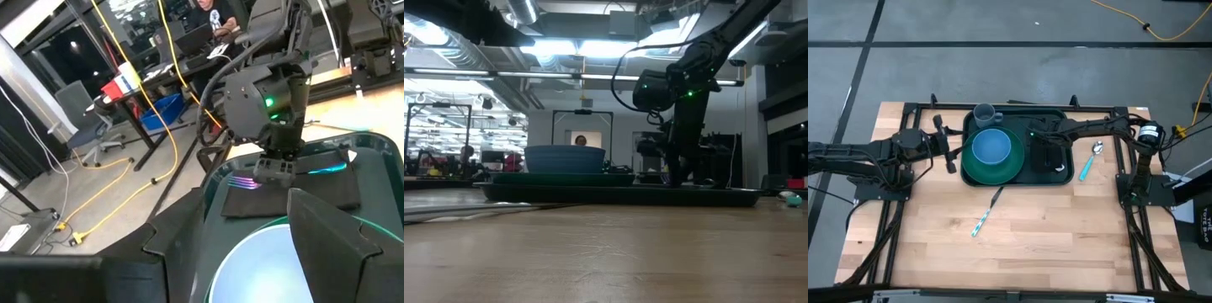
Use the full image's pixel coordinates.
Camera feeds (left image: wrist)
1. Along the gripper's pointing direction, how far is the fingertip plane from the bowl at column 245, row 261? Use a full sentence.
In the gripper's forward direction, the gap from the tips to the bowl at column 245, row 261 measures 164 millimeters.
